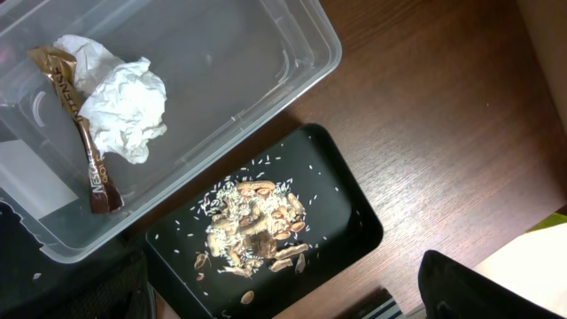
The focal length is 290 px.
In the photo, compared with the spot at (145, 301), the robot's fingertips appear higher.
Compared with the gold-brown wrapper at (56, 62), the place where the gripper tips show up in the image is lower.
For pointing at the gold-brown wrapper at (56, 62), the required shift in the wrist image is up.
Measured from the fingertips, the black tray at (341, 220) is 0.318 metres away.
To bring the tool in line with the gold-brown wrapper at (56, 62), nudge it left.
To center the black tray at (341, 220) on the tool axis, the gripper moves 0.082 metres right and 0.172 metres down.
